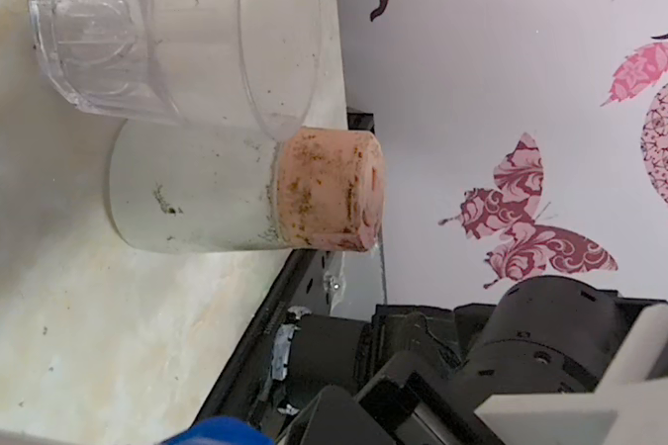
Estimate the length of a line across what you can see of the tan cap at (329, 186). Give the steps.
Physical span ≈ 4.6 cm
Edge pixels: (326, 248), (332, 130)
Span in pixels = √((332 − 326)² + (248 − 130)²) = 118 px
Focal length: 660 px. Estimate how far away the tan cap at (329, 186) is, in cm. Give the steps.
Distance = focal length × physical span / span in pixels = 660 × 4.6 / 118 = 25.7 cm
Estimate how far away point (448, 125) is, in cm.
73.2
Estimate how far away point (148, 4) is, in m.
0.224
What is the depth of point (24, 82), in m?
0.248
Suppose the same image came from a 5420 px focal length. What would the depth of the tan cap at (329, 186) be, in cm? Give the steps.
Distance = focal length × physical span / span in pixels = 5420 × 4.6 / 118 = 211.3 cm
